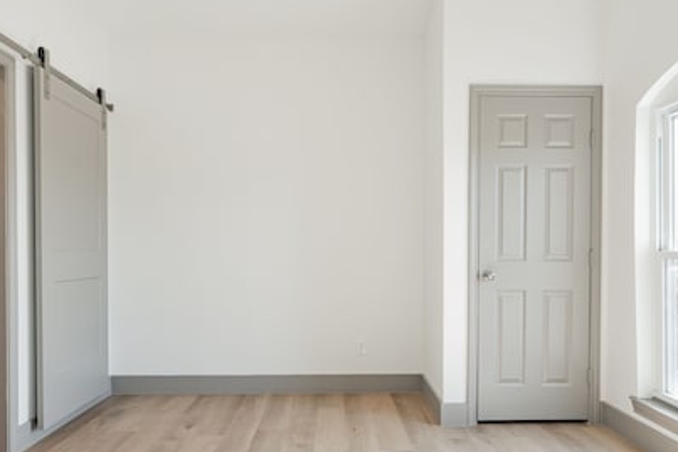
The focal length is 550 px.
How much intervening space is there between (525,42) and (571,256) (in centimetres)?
144

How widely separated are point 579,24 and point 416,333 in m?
2.52

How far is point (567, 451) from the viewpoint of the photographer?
3074 millimetres

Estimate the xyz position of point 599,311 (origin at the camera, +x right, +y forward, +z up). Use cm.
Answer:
(173, 362, -57)

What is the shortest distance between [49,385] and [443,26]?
338 cm

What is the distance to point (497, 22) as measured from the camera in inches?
145

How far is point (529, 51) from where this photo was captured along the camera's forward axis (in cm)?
369

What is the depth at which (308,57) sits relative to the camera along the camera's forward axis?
4.59m

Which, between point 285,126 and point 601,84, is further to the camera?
point 285,126

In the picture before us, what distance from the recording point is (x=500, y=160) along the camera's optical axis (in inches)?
145

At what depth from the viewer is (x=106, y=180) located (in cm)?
448

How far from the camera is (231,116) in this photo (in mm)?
4570

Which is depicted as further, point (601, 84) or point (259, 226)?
point (259, 226)

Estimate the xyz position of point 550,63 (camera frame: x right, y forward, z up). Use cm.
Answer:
(139, 369, 107)

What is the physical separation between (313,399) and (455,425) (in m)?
1.21

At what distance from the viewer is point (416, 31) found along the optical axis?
4.51m

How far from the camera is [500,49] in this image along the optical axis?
145 inches

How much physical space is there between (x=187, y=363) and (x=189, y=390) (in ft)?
0.71

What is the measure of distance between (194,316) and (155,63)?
210cm

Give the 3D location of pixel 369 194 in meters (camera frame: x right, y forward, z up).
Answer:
(0.25, 4.54, 0.25)

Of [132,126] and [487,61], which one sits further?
[132,126]
